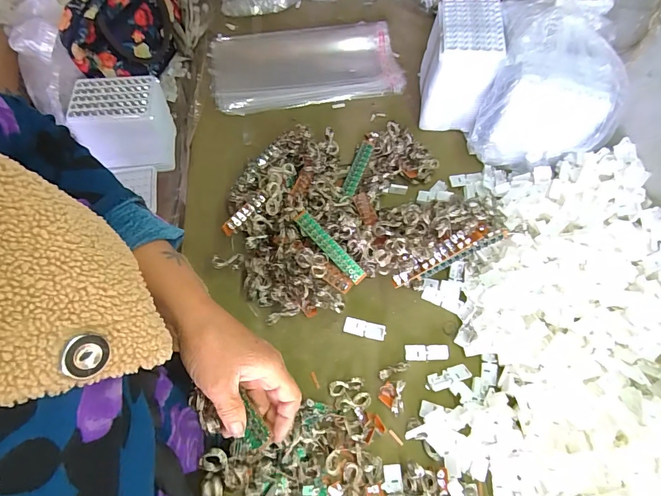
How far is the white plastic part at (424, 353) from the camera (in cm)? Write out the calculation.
Endpoints: (405, 353), (449, 353)
Physical span ≈ 5.8 cm
Span in the image = 449 − 405 = 44 px
Focal length ≈ 380 px
Depth = focal length × physical span / span in the image = 380 × 5.8 / 44 = 50.1 cm
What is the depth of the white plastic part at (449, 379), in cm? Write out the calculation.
Endpoints: (426, 386), (469, 370)
Physical span ≈ 5.8 cm
Span in the image = √((469 − 426)² + (386 − 370)²) = 46 px
Depth = focal length × physical span / span in the image = 380 × 5.8 / 46 = 47.9 cm
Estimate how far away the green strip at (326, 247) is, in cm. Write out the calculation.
Endpoints: (297, 214), (361, 281)
Physical span ≈ 12.9 cm
Span in the image = √((361 − 297)² + (281 − 214)²) = 93 px
Depth = focal length × physical span / span in the image = 380 × 12.9 / 93 = 52.7 cm
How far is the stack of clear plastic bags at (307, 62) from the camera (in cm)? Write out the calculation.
Endpoints: (212, 80), (397, 61)
Physical span ≈ 34.4 cm
Span in the image = √((397 − 212)² + (80 − 61)²) = 186 px
Depth = focal length × physical span / span in the image = 380 × 34.4 / 186 = 70.3 cm
